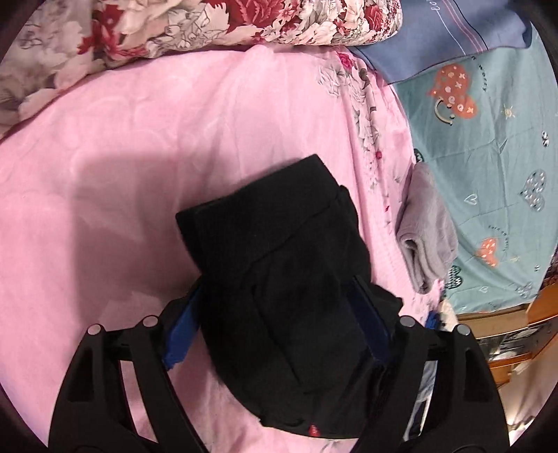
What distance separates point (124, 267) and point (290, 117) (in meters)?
0.187

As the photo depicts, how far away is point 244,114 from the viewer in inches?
5.99

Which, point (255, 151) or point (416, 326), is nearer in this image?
point (416, 326)

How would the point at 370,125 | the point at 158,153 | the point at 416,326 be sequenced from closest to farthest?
the point at 416,326 < the point at 158,153 < the point at 370,125

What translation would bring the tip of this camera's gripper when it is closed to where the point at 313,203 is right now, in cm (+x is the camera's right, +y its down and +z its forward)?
(2.2, -4.7, 0.7)

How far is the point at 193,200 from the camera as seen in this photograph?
11.6 cm

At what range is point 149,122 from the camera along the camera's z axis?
100 millimetres

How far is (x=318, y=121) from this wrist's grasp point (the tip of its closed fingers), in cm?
18.5

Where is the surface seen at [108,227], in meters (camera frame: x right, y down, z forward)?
(-0.083, 0.003, 0.081)

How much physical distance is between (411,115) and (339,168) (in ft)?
1.470

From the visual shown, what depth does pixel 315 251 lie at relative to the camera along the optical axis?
13.0 centimetres

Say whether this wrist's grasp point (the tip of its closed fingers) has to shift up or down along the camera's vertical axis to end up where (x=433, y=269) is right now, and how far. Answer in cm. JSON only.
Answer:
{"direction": "down", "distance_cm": 6.5}

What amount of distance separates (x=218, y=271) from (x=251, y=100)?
14.0cm

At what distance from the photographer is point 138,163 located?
9.5 cm

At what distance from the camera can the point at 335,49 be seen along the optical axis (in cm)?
30.0

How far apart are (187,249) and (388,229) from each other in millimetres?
316

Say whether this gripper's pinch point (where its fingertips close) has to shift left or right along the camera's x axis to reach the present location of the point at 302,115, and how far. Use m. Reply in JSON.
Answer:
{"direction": "right", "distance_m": 0.026}

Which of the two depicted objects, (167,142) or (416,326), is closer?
(416,326)

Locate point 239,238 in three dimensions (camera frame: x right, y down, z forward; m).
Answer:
(-0.020, 0.009, 0.109)

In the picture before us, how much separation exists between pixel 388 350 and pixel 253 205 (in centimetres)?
9.5

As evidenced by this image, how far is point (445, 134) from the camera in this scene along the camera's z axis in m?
0.423

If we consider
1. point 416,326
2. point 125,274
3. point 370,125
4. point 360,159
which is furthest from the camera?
point 370,125

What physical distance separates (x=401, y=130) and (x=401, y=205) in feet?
0.635

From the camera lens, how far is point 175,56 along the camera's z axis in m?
0.110

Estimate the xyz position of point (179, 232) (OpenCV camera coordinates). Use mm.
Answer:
(-54, 6, 108)

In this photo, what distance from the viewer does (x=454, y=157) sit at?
43.9 cm
